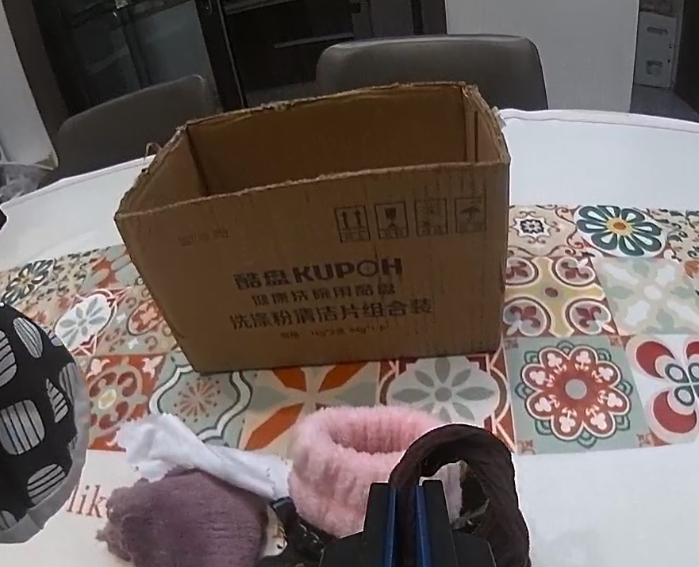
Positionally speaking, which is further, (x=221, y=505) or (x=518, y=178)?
(x=518, y=178)

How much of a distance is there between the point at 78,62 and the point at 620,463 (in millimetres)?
2171

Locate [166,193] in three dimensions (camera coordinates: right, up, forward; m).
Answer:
(-0.138, 0.071, 0.349)

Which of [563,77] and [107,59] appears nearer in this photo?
[563,77]

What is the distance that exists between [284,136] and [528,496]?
1.065 feet

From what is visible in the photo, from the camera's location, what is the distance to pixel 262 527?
257mm

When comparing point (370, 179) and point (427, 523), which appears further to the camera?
point (370, 179)

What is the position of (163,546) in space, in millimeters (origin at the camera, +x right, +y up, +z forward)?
(-110, -143, 234)

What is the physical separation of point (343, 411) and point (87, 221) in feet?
2.037

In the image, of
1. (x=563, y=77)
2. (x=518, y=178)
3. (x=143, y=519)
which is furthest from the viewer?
(x=563, y=77)

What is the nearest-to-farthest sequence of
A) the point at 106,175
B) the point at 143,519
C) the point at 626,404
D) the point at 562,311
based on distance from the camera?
1. the point at 143,519
2. the point at 626,404
3. the point at 562,311
4. the point at 106,175

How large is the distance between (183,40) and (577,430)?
5.999 ft

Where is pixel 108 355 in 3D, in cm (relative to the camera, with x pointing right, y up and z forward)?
(-23.0, -5.9, 42.2)

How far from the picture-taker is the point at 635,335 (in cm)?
33.0

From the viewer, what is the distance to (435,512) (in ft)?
0.313

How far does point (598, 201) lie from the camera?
48.1 cm

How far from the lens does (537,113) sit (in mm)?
690

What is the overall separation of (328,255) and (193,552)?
18.7 cm

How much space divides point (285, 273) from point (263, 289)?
0.020m

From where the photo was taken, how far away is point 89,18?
1.520 meters

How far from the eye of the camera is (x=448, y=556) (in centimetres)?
7.7

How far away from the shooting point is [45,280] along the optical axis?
573 mm

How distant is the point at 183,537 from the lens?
235 millimetres
